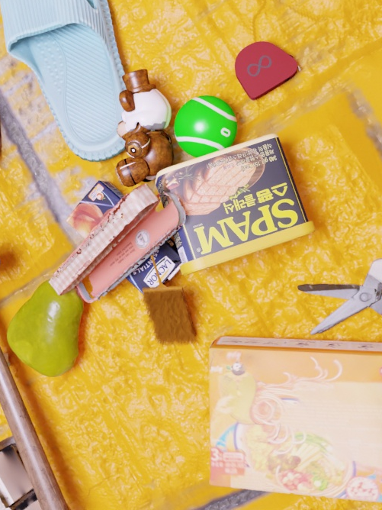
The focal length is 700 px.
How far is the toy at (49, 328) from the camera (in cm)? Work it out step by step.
Opposite edges: (47, 281), (47, 376)
True span across the view ≈ 10.8 cm
Apparent span = 376 − 281 = 95 px
Depth = focal length × true span / apparent span = 700 × 10.8 / 95 = 79.6 cm
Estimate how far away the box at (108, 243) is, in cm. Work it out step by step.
Opposite edges: (156, 195), (57, 294)
True span across the view ≈ 14.2 cm
Apparent span = √((156 − 57)² + (294 − 195)²) = 140 px
Depth = focal length × true span / apparent span = 700 × 14.2 / 140 = 71.0 cm
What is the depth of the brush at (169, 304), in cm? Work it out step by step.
Opposite edges: (152, 254), (181, 343)
True span across the view ≈ 9.8 cm
Apparent span = √((181 − 152)² + (343 − 254)²) = 94 px
Depth = focal length × true span / apparent span = 700 × 9.8 / 94 = 73.0 cm
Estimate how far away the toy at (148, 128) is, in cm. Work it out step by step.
Opposite edges: (143, 69), (138, 183)
True span across the view ≈ 12.0 cm
Apparent span = √((143 − 138)² + (183 − 69)²) = 114 px
Depth = focal length × true span / apparent span = 700 × 12.0 / 114 = 73.7 cm
